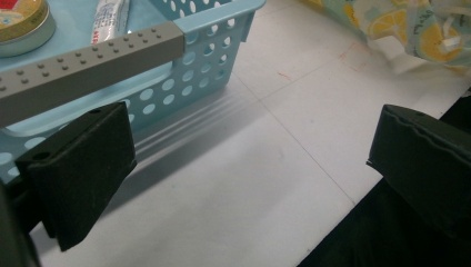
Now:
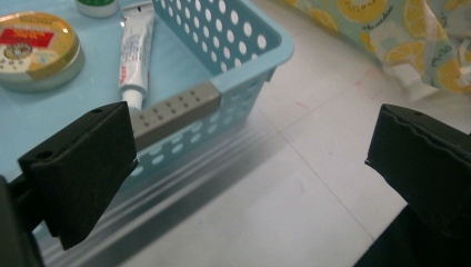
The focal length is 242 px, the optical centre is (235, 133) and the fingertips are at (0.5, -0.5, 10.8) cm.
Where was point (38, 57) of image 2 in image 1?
[2, 18]
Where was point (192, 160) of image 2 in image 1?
[167, 126]
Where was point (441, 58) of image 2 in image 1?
[423, 24]
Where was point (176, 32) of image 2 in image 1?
[154, 4]
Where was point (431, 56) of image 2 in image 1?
[413, 23]
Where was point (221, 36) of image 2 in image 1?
out of view
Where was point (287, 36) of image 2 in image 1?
out of view
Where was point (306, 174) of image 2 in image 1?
[286, 140]
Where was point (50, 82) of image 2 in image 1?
[16, 46]
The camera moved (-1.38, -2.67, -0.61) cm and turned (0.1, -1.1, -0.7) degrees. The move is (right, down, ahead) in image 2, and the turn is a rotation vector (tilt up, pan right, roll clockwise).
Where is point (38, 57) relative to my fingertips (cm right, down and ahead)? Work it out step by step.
In image 1: (2, 18)
Lens distortion: small
With the camera's turn undone = (2, 18) rotated by (-0.1, 1.1, 0.7) degrees = (12, 18)
Shift in y = 18 − 57 = -39 px
Pixels from centre = 18 − 133 = -115 px
Depth = (focal length × move down − pixels from centre × move ahead) / shift = (242 × (-2.67) − (-115) × (-0.61)) / (-39) = (-646.14 − 70.15) / (-39) = -716.29 / (-39) = 18.4 cm
Right of the camera ≈ -15.1 cm
Down from the camera ≈ -5.9 cm
Offset = (right, down, depth) − fingertips = (-15.1, -5.9, 18.4) − (0.5, -0.5, 10.8) = (-15.6, -5.4, 7.6) cm
Between the fingers? no
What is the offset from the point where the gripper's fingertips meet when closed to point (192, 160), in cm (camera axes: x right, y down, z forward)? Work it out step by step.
In image 1: (167, 126)
Lens distortion: small
With the camera's turn undone = (167, 126) rotated by (-0.1, 1.1, 0.7) degrees = (172, 126)
Shift in y = 126 − 160 = -34 px
Pixels from centre = 126 − 133 = -7 px
Depth = (focal length × move down − pixels from centre × move ahead) / shift = (242 × (-2.67) − (-7) × (-0.61)) / (-34) = (-646.14 − 4.27) / (-34) = -650.41 / (-34) = 19.1 cm
Right of the camera = (x − centre x) × depth / focal length = (192 − 235) × 19.1 / 242 = -3.4 cm
Down from the camera = (y − centre y) × depth / focal length = (160 − 133) × 19.1 / 242 = 2.1 cm
Offset = (right, down, depth) − fingertips = (-3.4, 2.1, 19.1) − (0.5, -0.5, 10.8) = (-3.9, 2.6, 8.3) cm
Between the fingers? no
